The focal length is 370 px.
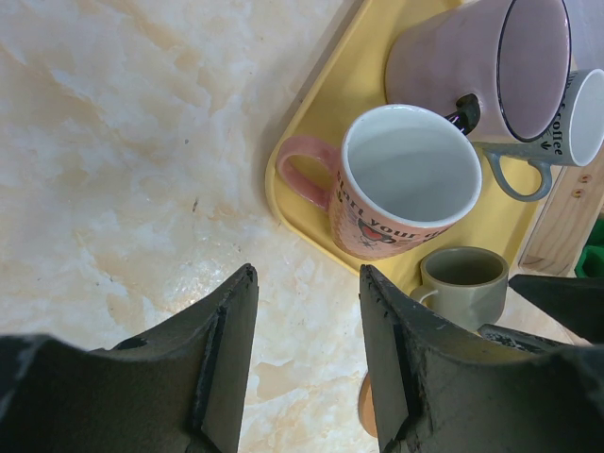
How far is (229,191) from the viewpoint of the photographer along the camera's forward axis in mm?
212

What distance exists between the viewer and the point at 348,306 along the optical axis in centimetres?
28.3

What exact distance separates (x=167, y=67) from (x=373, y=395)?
6.84 inches

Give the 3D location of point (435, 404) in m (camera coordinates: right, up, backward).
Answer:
(0.021, -0.029, -0.060)

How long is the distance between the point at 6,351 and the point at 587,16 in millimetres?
568

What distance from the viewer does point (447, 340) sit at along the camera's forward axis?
0.249 feet

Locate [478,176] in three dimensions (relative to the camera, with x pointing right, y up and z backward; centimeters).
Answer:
(8.2, 2.4, -17.5)

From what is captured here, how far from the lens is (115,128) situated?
0.569 ft

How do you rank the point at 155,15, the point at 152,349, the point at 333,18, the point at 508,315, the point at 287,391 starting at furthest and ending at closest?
the point at 508,315 > the point at 287,391 > the point at 333,18 > the point at 155,15 > the point at 152,349

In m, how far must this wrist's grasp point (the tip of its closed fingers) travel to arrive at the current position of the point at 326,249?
0.106

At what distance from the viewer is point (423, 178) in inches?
8.47

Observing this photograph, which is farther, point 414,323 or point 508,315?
point 508,315

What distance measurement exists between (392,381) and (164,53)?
17.8 cm

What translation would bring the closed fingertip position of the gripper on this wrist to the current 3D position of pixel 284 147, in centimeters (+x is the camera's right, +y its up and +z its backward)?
(-1.3, 6.1, -4.6)

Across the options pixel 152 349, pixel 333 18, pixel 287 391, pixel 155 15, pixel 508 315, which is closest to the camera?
pixel 152 349

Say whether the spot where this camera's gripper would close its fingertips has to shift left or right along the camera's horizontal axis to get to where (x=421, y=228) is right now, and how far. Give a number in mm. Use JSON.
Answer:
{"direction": "right", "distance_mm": 50}

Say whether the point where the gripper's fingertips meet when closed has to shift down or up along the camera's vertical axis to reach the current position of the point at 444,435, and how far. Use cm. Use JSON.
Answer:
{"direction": "down", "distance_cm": 1.6}

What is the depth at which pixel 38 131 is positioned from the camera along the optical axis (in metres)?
0.157

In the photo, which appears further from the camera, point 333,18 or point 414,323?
point 333,18

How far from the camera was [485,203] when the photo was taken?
0.367m

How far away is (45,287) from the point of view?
0.168m

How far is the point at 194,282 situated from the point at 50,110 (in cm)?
10.8

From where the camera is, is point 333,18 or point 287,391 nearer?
point 333,18

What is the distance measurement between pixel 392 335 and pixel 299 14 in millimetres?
202

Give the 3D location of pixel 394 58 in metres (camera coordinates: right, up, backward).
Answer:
(0.060, 0.117, -0.253)

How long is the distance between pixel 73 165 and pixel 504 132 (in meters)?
0.226

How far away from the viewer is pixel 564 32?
0.228 meters
